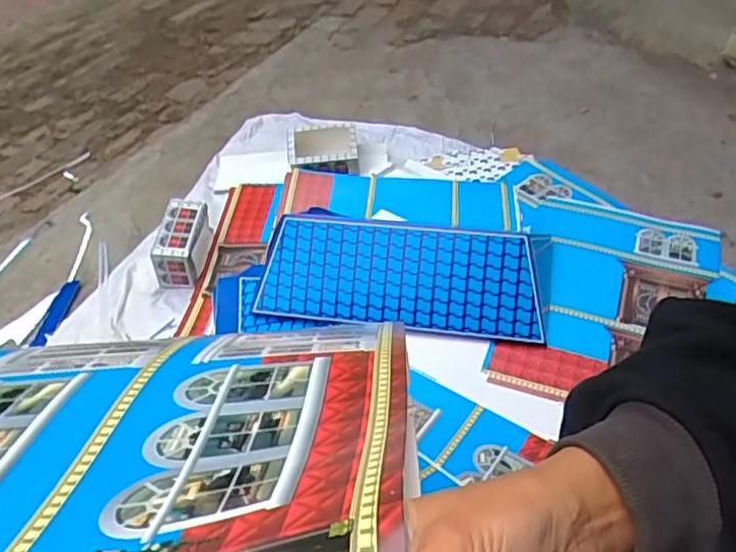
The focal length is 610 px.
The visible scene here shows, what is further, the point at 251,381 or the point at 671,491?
the point at 251,381

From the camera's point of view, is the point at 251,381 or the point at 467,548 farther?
the point at 251,381

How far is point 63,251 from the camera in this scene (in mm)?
1339

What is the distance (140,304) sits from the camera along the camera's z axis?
117.8 centimetres

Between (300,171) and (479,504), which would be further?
(300,171)

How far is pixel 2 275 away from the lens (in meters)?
1.33

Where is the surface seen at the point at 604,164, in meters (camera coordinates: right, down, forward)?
(0.576, -0.271, 1.448)

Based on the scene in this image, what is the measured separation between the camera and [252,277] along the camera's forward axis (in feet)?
3.90

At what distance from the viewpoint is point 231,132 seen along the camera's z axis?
61.51 inches

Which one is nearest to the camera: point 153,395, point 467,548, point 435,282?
point 467,548

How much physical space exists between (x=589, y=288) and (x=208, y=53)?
1.55m

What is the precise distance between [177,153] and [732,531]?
5.023ft

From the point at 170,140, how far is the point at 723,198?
4.554 ft

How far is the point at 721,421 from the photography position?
0.30 meters

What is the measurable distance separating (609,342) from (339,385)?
74.5 cm

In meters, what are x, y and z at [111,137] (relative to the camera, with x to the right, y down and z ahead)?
(-0.700, -0.379, 1.707)

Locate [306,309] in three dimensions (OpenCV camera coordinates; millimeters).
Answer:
(-110, 61, 1102)

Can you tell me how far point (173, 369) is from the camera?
485 millimetres

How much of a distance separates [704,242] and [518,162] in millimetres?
456

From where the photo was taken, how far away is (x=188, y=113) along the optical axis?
5.785 feet

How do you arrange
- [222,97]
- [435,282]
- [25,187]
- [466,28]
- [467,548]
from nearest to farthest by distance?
[467,548]
[435,282]
[25,187]
[222,97]
[466,28]

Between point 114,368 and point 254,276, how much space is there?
695 millimetres

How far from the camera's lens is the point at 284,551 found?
0.26 meters
